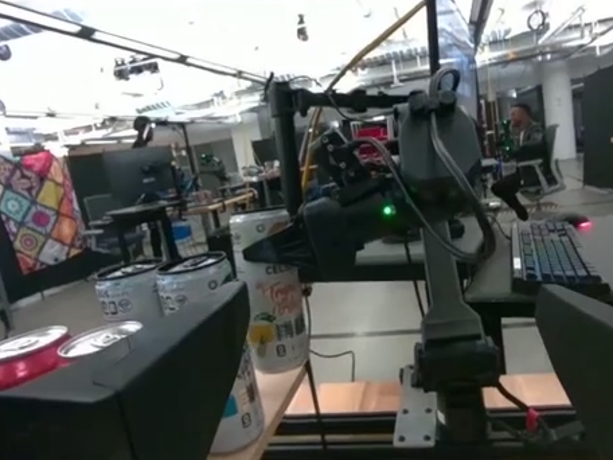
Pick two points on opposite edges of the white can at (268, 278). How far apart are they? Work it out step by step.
Physical size ≈ 15.2 cm
Opposite edges: (257, 211), (285, 370)
Apparent size = √((285 - 257)² + (370 - 211)²) = 161 px
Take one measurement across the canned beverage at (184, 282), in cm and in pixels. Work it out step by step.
Physical size ≈ 5.5 cm
Opposite edges: (158, 291), (230, 269)
Apparent size = √((230 - 158)² + (291 - 269)²) = 75 px
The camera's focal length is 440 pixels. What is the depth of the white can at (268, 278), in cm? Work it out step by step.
Distance = focal length × physical size / apparent size = 440 × 15.2 / 161 = 41.5 cm
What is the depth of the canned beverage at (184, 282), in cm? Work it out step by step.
Distance = focal length × physical size / apparent size = 440 × 5.5 / 75 = 32.3 cm
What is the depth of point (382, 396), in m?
0.640
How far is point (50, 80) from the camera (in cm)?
477.3
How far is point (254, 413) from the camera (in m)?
0.360
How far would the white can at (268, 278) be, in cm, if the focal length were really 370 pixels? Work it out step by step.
Distance = focal length × physical size / apparent size = 370 × 15.2 / 161 = 34.9 cm
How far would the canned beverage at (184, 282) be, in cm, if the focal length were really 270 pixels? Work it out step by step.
Distance = focal length × physical size / apparent size = 270 × 5.5 / 75 = 19.8 cm
